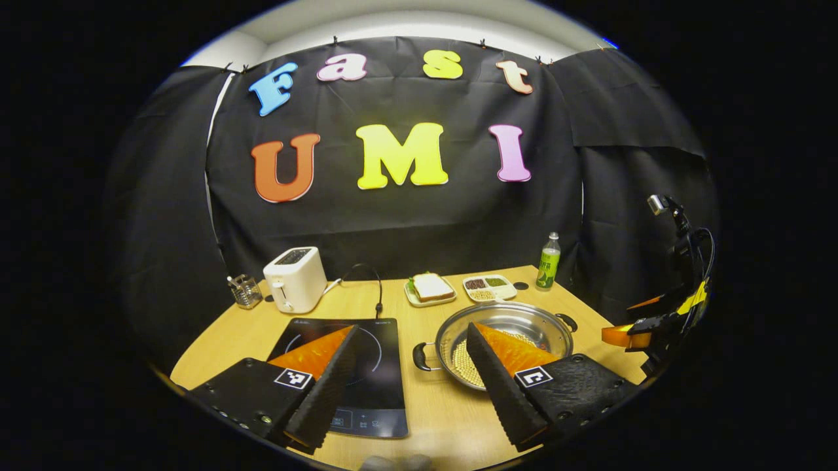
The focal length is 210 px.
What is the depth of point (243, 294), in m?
0.46
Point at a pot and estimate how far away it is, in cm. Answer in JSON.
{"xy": [525, 321], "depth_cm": 39.0}
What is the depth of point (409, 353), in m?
0.38
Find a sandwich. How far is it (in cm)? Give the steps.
Position in the image: (432, 290)
Opposite edges: (413, 289), (448, 283)
Span in the image = √((448 − 413)² + (289 − 283)²) = 36 px
Physical span ≈ 10.4 cm
Depth = focal length × physical span / span in the image = 210 × 10.4 / 36 = 60.7 cm
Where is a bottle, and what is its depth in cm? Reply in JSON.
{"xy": [551, 252], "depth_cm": 52.4}
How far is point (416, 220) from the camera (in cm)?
78.6
